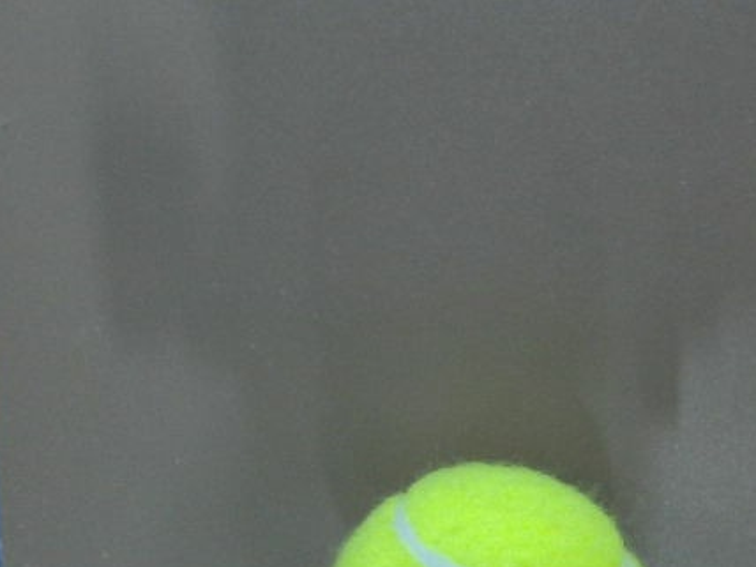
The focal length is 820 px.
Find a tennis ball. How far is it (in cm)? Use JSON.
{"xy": [483, 541], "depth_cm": 14.8}
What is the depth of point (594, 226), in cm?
18.9
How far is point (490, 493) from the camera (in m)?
0.158
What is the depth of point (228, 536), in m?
0.201
